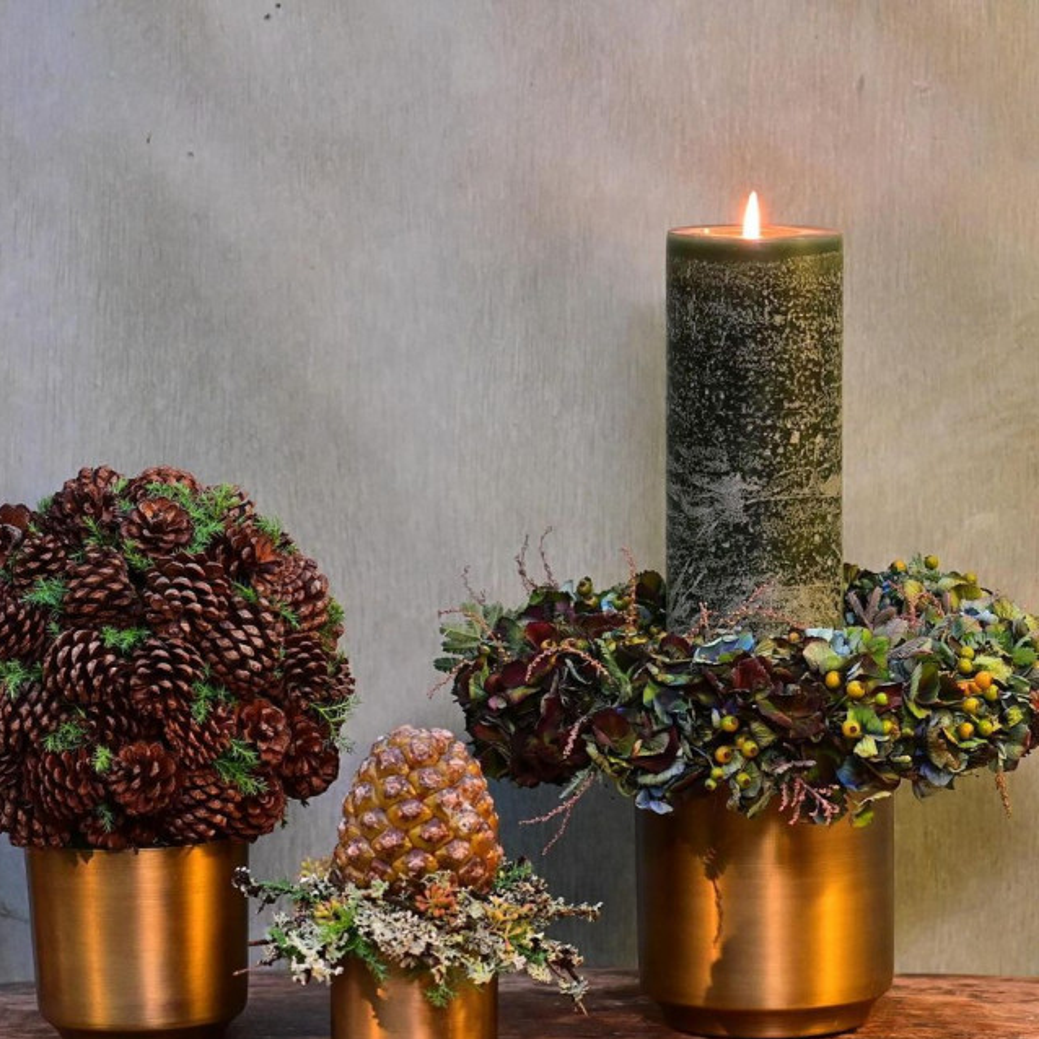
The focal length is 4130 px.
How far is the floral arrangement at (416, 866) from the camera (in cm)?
221.7
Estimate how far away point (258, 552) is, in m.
2.340
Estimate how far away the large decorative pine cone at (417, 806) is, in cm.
221.9
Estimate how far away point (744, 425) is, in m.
2.330
